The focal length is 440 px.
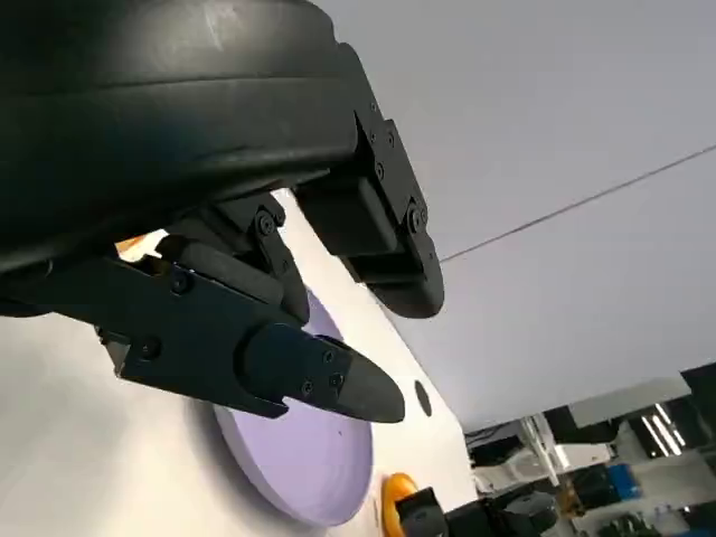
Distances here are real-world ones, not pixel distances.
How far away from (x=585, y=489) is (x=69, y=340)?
189.89 inches

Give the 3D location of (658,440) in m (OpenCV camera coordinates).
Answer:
(2.605, 1.510, 3.853)

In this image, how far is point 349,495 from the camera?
331 millimetres

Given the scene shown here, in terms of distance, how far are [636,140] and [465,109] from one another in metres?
0.204

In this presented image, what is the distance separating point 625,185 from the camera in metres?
0.541

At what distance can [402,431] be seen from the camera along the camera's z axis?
53.2 centimetres

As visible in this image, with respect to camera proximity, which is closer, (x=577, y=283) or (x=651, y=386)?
(x=577, y=283)

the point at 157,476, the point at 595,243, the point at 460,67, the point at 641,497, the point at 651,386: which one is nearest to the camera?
the point at 157,476

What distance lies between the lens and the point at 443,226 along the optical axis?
0.595 m

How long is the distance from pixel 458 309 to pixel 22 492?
0.577 m

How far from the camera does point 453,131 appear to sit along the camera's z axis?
52.4 cm

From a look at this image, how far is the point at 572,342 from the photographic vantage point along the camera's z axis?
0.685m

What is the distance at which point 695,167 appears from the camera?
51.9 cm

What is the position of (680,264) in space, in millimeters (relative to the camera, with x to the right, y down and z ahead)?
(429, -8, 591)

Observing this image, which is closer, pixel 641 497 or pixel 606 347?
pixel 606 347

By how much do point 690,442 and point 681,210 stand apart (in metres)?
4.346

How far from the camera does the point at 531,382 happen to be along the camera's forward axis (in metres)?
0.743

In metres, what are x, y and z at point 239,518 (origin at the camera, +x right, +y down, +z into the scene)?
(-0.070, 0.141, 0.247)

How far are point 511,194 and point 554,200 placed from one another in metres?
0.055

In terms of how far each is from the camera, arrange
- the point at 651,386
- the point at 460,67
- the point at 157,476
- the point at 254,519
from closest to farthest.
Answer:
the point at 157,476 < the point at 254,519 < the point at 460,67 < the point at 651,386

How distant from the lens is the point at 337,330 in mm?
417

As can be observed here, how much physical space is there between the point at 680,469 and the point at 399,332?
14.467 ft

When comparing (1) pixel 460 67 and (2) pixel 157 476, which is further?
(1) pixel 460 67
